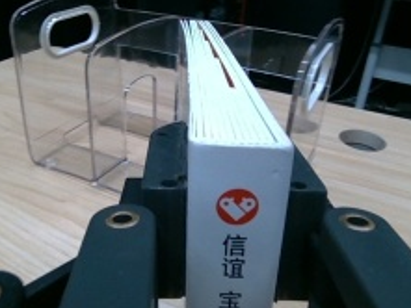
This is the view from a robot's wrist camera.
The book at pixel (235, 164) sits 70 millimeters from the camera.
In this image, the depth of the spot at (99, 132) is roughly 335 millimeters.
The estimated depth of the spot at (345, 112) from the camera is 517 millimeters.
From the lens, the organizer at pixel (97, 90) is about 317 millimeters away.
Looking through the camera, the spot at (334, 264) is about 70 millimeters away.
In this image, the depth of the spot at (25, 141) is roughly 418 millimeters.
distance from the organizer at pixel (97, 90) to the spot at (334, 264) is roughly 279 millimeters
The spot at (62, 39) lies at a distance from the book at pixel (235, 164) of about 348 millimeters.
